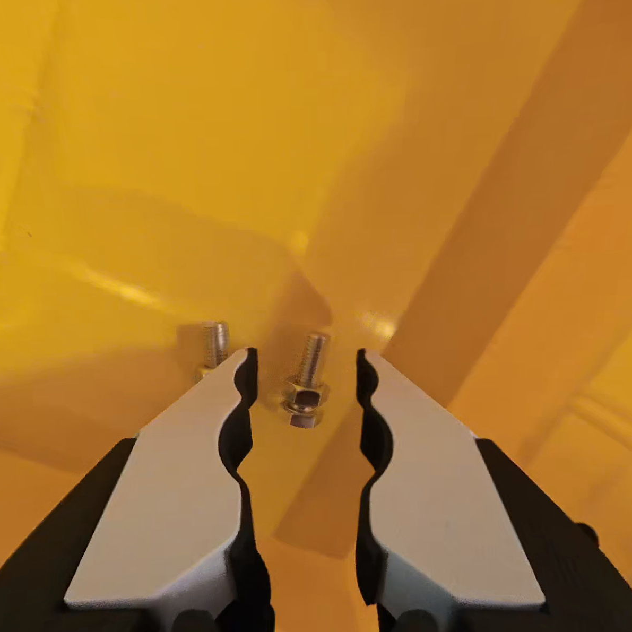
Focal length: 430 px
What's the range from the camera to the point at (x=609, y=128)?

Somewhere near 168 millimetres.

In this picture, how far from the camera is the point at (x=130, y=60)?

Looks like 149 millimetres.

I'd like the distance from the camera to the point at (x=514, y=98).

The depth is 163 millimetres.

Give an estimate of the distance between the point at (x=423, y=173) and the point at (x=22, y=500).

Approximately 195 millimetres.

